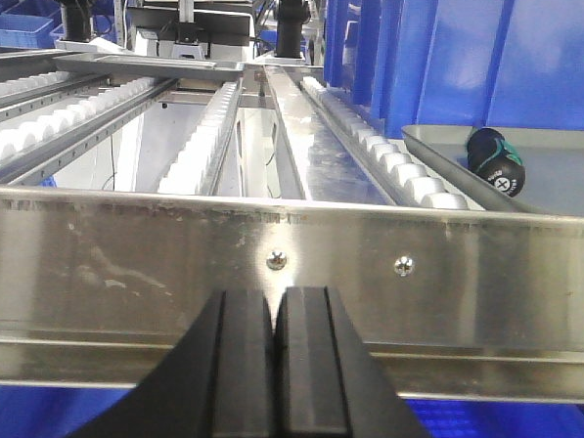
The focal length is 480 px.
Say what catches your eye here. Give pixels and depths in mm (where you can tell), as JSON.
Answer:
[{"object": "tray", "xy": [559, 172]}, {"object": "steel cross rail", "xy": [285, 250], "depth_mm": 209}]

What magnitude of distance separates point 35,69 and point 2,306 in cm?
84.3

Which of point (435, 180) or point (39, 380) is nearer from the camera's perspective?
point (39, 380)

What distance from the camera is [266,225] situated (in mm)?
206

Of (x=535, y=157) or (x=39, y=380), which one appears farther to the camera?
(x=535, y=157)

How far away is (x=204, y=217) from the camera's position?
0.670 feet

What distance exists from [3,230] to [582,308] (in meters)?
0.248

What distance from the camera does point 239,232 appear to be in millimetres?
206

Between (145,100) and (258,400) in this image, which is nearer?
(258,400)

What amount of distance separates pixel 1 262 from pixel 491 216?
8.00 inches

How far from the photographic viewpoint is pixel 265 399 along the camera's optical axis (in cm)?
7.5

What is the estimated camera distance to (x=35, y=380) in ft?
0.693

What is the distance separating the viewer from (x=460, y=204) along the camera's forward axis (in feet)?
0.969

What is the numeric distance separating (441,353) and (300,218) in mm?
90

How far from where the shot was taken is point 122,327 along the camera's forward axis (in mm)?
203

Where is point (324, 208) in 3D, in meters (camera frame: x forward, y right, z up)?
(0.202, 0.013, 0.004)

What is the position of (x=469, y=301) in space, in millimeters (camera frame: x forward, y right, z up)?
(222, 79, -37)

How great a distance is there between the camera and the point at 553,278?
21.5 cm
